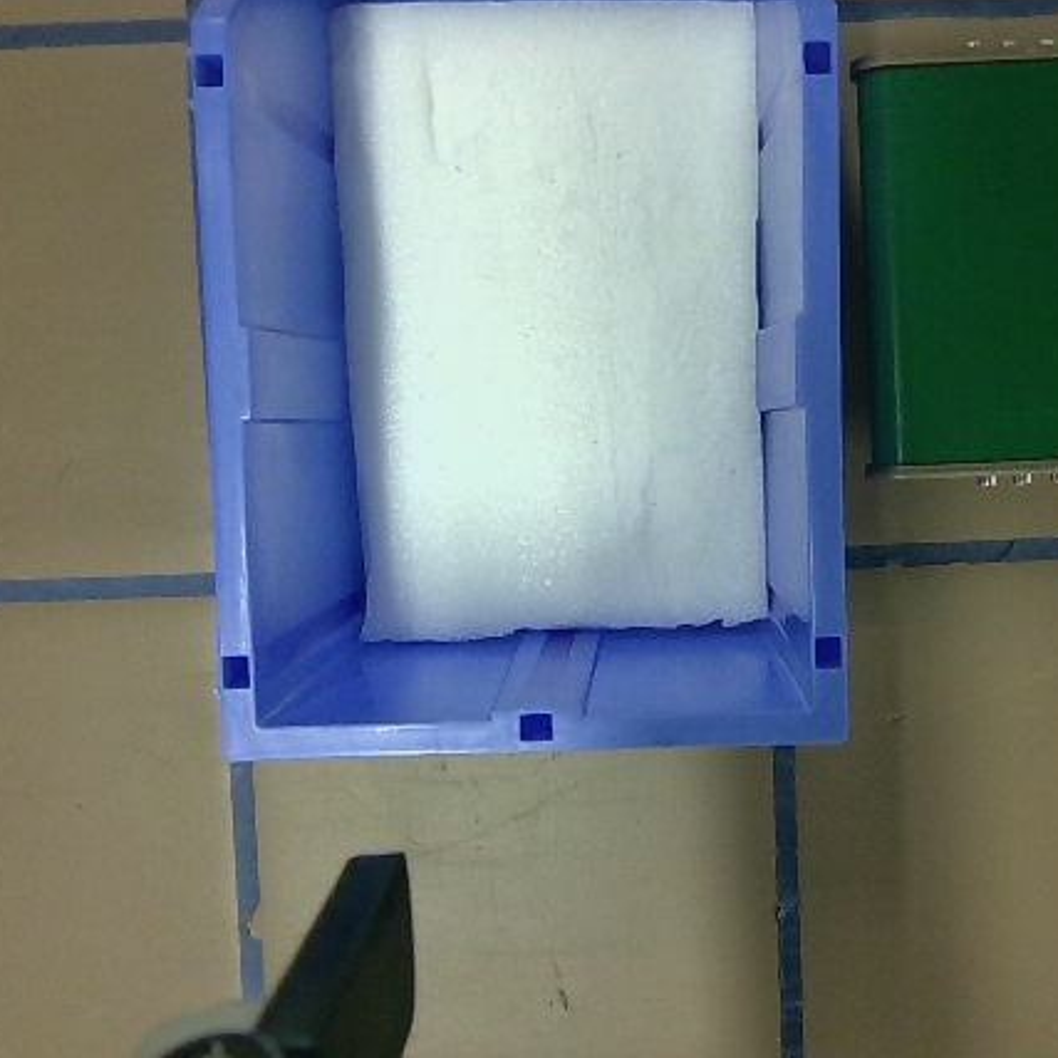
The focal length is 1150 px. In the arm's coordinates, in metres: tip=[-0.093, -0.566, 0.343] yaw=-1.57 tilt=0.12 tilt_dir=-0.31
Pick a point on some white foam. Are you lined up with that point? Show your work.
White foam: pixel (548, 154)
Going straight down, the gripper lands at: (673, 605)
Gap right in the picture ≈ -0.048 m
Gap up in the picture ≈ 0.185 m
Picture right, in the arm's axes = (cos(yaw), sin(yaw)) = (cos(-1.57), sin(-1.57)) = (0.001, -1.000)
Picture up, in the arm's axes = (-sin(yaw), cos(yaw)) = (1.000, 0.001)
Move = gap right · picture right + gap up · picture up = -0.048 · (0.001, -1.000) + 0.185 · (1.000, 0.001) = (0.185, 0.048) m
Goal = tip + move = (-0.093, -0.566) + (0.185, 0.048) = (0.092, -0.518) m
Distance to move = √(0.185² + 0.048²) = 0.191 m
Lined up (within 0.02 m)? 0.191 ≥ 0.02, so no
